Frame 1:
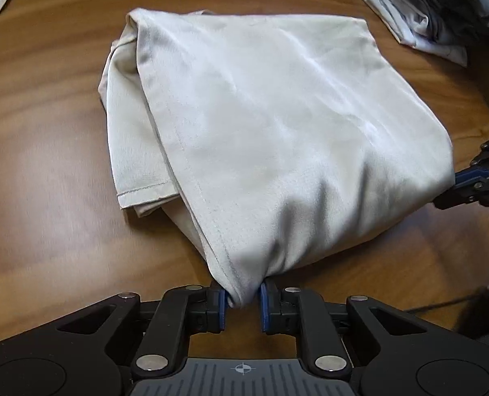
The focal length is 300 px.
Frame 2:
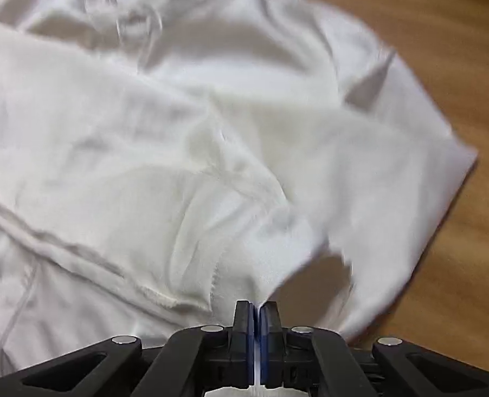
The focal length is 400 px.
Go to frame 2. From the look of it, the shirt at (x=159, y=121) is 27.6 centimeters from the camera.
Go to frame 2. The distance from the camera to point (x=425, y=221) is 21.3 centimeters.
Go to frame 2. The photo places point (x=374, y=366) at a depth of 8.1 centimeters.
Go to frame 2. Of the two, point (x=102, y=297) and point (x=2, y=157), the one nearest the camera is point (x=102, y=297).
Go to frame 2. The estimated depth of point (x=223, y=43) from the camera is 27.8 centimeters.
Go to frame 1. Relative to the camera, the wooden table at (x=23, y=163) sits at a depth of 16.5 centimeters.
